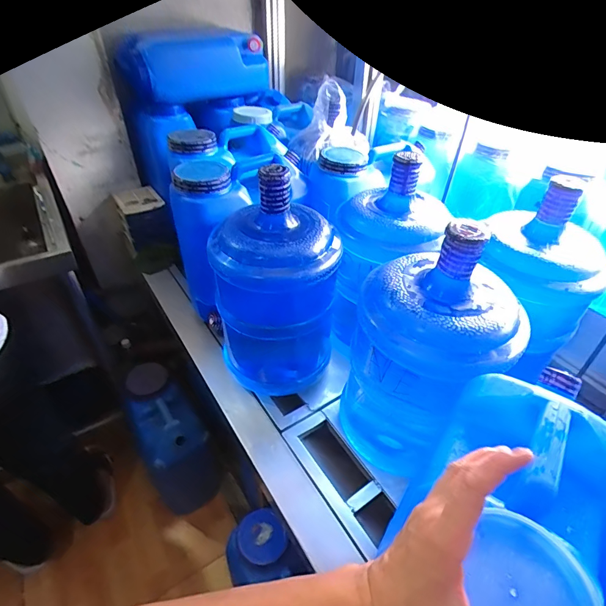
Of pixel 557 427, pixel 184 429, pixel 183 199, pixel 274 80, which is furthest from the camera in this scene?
pixel 274 80

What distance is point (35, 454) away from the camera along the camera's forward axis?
1.222m

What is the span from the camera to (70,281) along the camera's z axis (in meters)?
0.971

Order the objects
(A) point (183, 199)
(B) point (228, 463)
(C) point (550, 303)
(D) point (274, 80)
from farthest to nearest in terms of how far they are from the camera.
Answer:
(D) point (274, 80), (B) point (228, 463), (A) point (183, 199), (C) point (550, 303)

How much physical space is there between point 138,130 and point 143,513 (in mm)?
1329

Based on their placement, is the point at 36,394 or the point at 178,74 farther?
the point at 178,74

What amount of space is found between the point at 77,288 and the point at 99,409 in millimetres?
529

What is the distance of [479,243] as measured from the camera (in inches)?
19.96

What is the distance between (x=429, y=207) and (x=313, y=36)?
4.638 ft

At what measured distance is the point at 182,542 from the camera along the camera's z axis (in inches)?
51.22

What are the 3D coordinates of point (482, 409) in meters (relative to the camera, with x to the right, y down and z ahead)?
(0.213, 0.127, 0.449)

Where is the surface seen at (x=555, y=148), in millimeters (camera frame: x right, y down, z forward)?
(609, -374, 912)

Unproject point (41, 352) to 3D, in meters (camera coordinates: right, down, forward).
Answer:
(-0.701, 0.132, 1.016)

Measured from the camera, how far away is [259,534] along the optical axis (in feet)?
2.849

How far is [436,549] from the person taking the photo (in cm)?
25.2

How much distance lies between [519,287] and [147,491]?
1314 mm

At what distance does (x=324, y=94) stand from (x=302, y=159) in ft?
0.659

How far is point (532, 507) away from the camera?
329mm

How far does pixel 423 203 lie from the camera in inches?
30.83

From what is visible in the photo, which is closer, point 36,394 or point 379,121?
point 36,394

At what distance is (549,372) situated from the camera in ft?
1.434

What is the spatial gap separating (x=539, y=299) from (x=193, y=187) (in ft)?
2.390

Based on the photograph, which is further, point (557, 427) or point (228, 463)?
point (228, 463)
